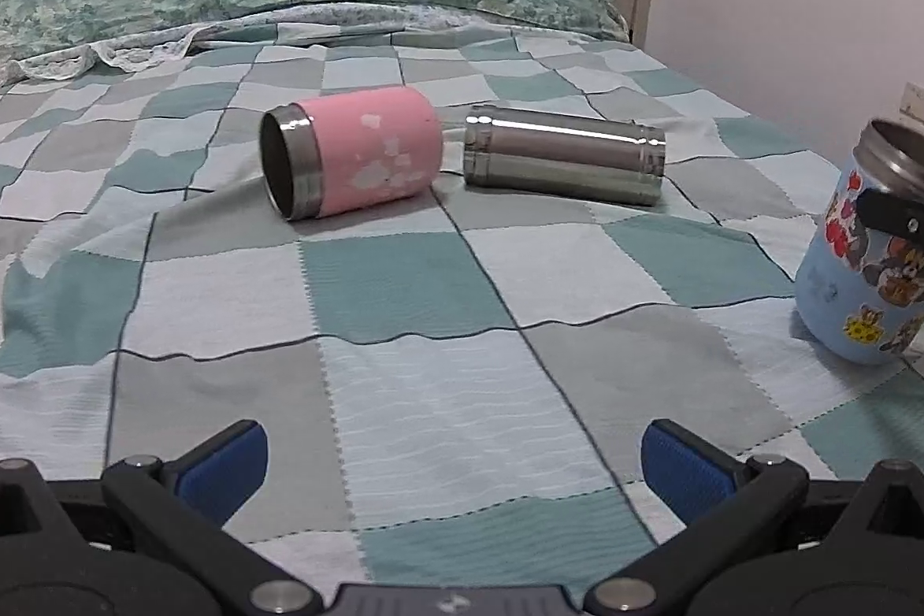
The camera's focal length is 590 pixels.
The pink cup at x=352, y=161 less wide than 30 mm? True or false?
False

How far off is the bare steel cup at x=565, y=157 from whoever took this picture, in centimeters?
42.9 cm

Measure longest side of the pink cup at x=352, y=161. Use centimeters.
13.1 cm

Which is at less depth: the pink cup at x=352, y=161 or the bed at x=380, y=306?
The bed

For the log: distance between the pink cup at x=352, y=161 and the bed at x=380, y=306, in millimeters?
114 mm

